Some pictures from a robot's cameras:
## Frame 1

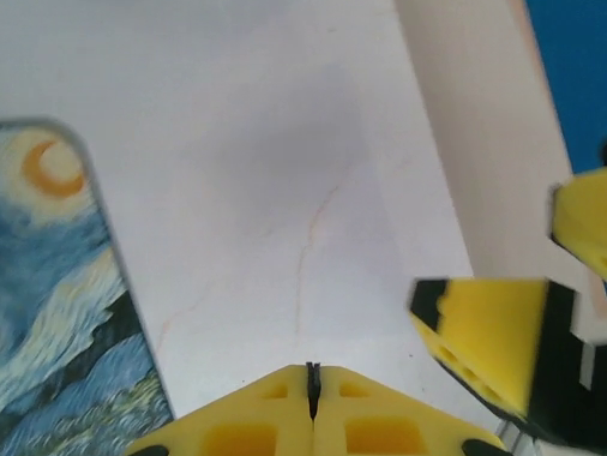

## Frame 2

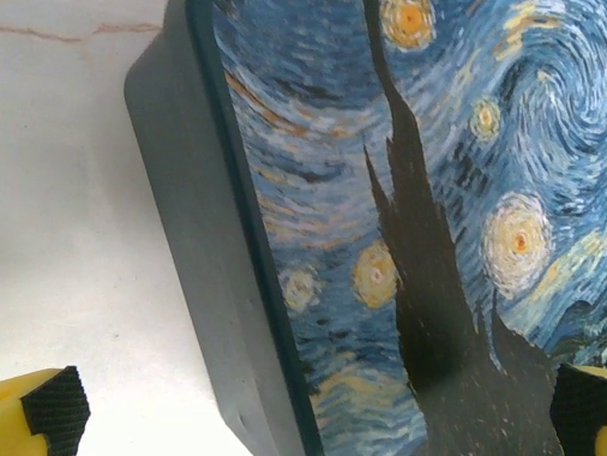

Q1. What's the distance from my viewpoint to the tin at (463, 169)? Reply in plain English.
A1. Relative to the camera, the tin at (463, 169) sits at a depth of 4 inches.

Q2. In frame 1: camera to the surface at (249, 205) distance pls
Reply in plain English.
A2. The camera depth at the surface at (249, 205) is 13 inches.

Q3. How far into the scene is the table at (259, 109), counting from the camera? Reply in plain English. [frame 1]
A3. The distance between the lens and the table at (259, 109) is 14 inches.

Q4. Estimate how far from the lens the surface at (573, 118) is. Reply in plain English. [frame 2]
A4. The camera depth at the surface at (573, 118) is 4 inches.

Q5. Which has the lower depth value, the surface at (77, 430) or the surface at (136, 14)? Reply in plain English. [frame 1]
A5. From the camera's viewpoint, the closer of the surface at (77, 430) and the surface at (136, 14) is the surface at (77, 430).

